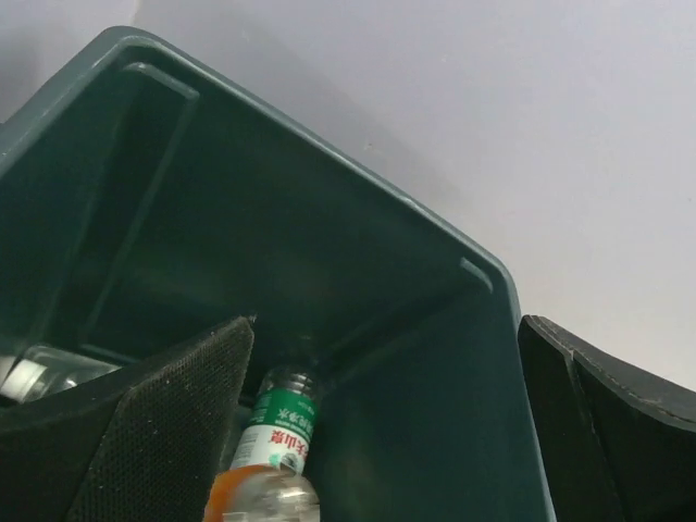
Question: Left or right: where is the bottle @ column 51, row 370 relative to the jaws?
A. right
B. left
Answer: B.

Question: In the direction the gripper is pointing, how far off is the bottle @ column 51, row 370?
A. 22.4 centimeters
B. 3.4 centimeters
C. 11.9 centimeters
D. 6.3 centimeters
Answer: C.

